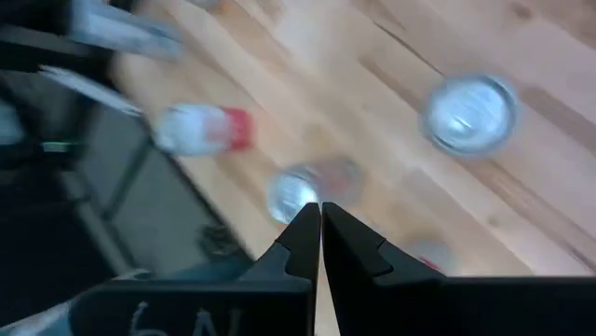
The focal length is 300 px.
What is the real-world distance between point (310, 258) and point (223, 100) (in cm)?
44.2

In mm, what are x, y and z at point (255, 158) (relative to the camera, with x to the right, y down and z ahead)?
(-61, -13, 453)

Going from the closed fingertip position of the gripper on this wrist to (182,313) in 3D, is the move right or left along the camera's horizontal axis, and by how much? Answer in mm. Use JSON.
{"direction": "left", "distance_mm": 24}

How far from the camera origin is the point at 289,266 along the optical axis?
62 millimetres

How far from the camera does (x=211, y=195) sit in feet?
1.662

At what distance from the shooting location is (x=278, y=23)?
41.0 centimetres

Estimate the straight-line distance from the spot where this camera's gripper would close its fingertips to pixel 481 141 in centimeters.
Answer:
15.6

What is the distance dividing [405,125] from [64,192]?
296.2cm

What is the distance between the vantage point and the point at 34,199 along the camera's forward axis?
2338 millimetres

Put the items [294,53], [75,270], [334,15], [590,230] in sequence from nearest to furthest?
1. [590,230]
2. [334,15]
3. [294,53]
4. [75,270]

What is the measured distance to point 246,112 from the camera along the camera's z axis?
45.2 centimetres

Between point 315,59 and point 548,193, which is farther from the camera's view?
point 315,59

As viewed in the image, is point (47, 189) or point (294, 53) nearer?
point (294, 53)

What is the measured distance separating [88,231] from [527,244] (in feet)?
9.231

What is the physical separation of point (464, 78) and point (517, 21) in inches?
5.50

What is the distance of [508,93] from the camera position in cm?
19.8

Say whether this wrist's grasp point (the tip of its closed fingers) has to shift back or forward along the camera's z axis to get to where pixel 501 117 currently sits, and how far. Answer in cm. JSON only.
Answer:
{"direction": "forward", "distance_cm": 9.1}

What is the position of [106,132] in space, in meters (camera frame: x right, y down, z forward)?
(-0.437, -0.079, 0.692)

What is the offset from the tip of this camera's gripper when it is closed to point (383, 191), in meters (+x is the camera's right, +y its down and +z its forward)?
(0.093, 0.012, 0.254)

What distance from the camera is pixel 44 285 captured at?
6.604ft

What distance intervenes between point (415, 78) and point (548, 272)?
232 millimetres

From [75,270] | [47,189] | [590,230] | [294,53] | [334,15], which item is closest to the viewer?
[590,230]

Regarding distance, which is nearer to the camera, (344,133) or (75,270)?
(344,133)

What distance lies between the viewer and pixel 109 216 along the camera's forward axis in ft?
7.075

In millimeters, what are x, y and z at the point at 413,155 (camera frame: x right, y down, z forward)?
(132, -13, 341)

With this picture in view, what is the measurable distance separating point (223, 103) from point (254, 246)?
0.752ft

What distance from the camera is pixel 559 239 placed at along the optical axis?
0.283 m
